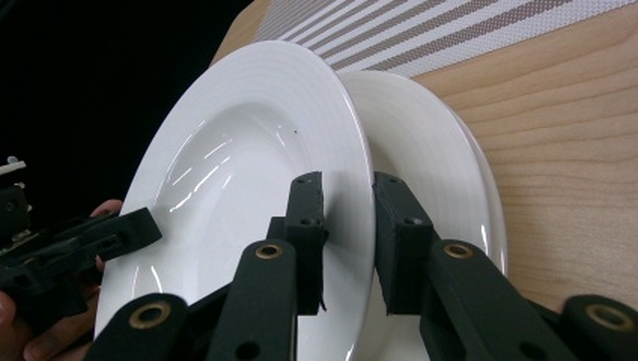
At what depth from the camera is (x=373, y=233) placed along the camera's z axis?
3.34 inches

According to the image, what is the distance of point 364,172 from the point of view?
9.0 cm

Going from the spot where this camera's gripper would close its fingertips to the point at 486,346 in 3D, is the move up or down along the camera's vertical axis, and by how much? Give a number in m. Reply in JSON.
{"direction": "down", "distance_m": 0.017}

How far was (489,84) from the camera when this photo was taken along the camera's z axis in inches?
6.45

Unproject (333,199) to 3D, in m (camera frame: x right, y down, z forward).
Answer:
(0.005, 0.006, 0.100)

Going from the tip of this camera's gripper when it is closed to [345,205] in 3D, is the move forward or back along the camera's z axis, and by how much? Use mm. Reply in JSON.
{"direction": "back", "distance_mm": 17}

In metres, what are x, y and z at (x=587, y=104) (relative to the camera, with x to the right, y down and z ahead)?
(0.106, -0.030, 0.128)

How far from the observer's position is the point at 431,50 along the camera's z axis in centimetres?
20.6

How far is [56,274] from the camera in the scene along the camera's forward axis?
0.647ft

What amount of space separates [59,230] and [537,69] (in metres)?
0.327

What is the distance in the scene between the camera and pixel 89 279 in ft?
0.790

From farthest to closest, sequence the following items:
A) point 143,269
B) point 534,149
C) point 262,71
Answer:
point 143,269
point 262,71
point 534,149

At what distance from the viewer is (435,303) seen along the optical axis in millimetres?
68

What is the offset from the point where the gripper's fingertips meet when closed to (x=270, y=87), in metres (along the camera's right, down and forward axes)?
(-0.033, -0.052, 0.049)

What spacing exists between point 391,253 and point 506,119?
0.112 meters

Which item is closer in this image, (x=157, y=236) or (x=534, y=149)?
(x=534, y=149)

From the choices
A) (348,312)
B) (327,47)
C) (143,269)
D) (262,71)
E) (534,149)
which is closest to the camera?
(348,312)

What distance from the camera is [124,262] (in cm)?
22.7

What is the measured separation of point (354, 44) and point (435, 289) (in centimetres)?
25.1

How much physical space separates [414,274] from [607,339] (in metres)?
0.033

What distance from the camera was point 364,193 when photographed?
0.294 feet

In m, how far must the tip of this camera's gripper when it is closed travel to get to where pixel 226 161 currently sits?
0.123

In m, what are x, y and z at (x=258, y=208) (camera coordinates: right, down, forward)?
(-0.036, 0.017, 0.194)

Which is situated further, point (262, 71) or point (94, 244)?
point (94, 244)

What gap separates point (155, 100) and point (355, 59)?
107.4cm

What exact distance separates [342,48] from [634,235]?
9.57 inches
